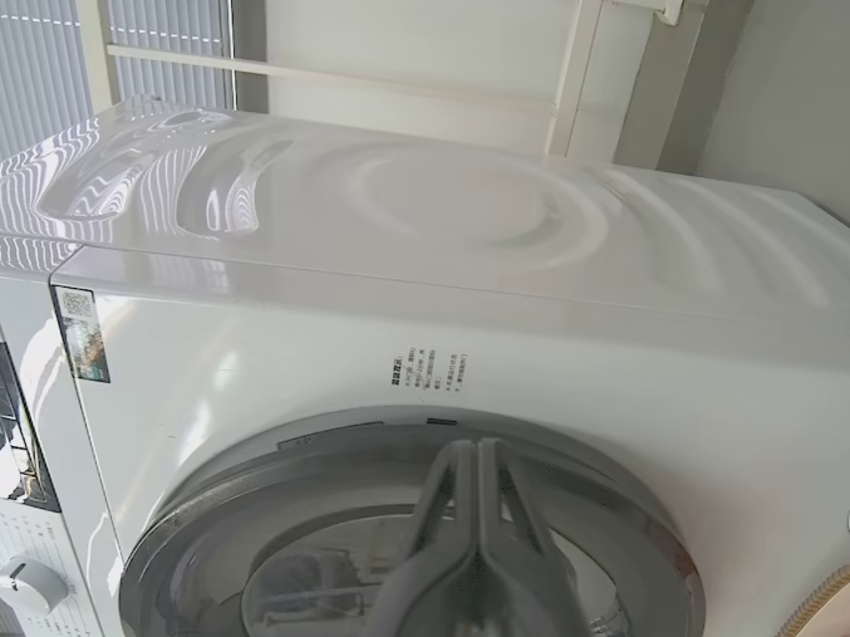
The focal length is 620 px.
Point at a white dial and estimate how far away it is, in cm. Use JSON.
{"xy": [32, 588], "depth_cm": 48.5}
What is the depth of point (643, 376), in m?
0.397
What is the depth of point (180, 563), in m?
0.439
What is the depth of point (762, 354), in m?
0.395
